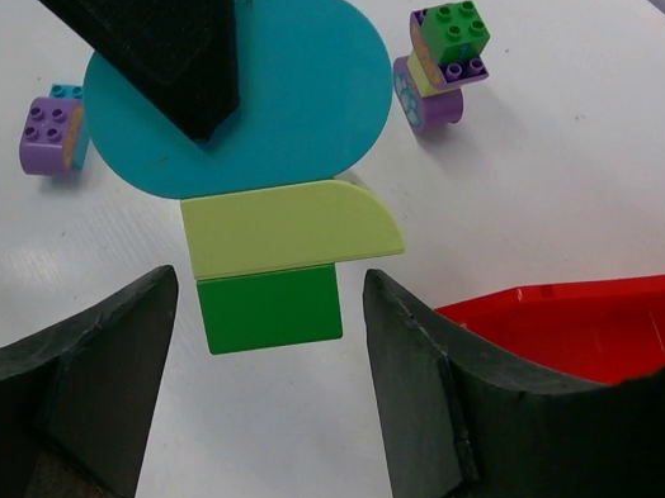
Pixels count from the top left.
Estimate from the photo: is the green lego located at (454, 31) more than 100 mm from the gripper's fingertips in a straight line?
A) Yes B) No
A) Yes
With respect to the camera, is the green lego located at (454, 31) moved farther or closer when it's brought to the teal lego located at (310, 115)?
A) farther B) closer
B) closer
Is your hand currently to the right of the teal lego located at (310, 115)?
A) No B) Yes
A) No
